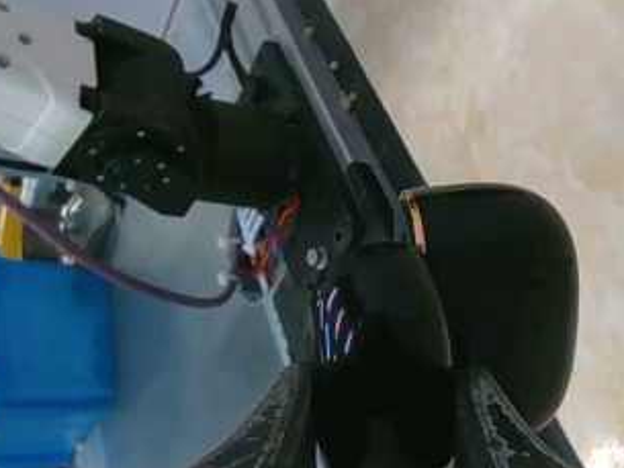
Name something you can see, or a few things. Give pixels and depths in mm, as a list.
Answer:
- glossy black case (500, 278): 145 mm

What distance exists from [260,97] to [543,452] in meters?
0.53

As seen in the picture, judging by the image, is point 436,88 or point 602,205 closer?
point 602,205

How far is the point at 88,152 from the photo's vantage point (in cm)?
47.8

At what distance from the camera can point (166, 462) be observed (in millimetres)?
719

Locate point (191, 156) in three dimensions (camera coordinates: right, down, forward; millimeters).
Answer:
(-65, -42, 502)

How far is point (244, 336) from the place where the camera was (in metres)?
0.61

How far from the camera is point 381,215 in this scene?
48.7cm

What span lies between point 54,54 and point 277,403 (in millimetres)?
374

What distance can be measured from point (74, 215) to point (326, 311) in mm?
837

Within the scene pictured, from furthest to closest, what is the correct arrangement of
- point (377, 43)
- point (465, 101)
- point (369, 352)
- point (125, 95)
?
point (377, 43) → point (125, 95) → point (465, 101) → point (369, 352)

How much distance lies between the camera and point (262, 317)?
589 mm

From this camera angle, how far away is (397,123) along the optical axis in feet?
1.57

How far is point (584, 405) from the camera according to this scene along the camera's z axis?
0.34 metres

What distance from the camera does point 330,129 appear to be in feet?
1.77

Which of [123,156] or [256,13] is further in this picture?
[256,13]

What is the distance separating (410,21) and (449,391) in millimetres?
376

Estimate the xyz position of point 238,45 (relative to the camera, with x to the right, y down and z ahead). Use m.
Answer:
(-0.053, -0.142, 0.684)
